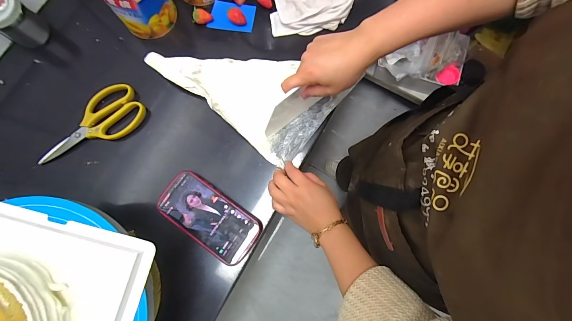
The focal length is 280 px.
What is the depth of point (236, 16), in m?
0.52
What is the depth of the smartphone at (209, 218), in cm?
45.4
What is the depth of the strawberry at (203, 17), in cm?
52.3
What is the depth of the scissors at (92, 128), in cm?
48.5
